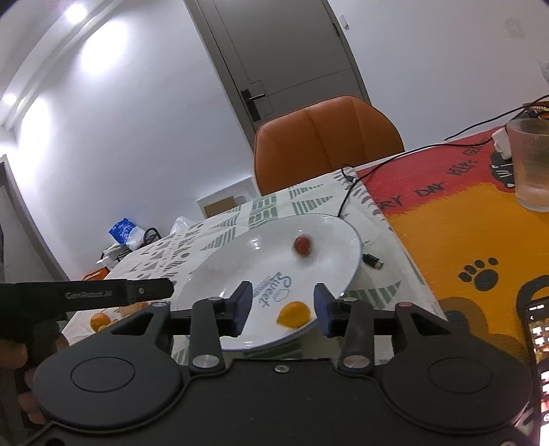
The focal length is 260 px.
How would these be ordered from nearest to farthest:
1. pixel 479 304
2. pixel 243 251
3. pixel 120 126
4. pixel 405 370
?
pixel 405 370 → pixel 479 304 → pixel 243 251 → pixel 120 126

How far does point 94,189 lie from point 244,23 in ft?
5.907

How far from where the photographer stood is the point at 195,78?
1463mm

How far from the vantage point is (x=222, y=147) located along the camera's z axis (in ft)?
5.514

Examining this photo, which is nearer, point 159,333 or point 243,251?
point 159,333

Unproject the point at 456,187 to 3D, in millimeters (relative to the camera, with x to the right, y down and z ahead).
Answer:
(259, -59, 314)

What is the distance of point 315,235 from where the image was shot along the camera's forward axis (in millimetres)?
301

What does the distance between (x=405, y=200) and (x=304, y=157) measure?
487 mm

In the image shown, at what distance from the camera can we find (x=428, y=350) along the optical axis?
0.055m

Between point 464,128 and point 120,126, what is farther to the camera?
point 120,126

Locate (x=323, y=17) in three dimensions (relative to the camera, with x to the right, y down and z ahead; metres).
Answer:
(0.274, -1.402, 1.276)

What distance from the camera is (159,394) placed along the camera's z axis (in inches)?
1.61

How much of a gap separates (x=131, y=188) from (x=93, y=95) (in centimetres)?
88.1

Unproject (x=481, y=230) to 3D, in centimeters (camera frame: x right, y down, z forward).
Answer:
(22.2, 0.4, 22.1)

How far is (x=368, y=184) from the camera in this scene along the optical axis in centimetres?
44.1

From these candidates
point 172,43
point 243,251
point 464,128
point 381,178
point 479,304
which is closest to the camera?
point 479,304

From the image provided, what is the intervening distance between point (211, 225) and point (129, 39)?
186.3 cm

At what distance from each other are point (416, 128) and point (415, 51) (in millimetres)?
428

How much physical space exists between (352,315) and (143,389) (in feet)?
0.229

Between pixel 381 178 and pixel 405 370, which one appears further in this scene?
pixel 381 178

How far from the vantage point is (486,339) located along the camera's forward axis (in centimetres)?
12.9

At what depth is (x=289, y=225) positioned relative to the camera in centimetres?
33.0

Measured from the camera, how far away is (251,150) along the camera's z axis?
5.554 feet
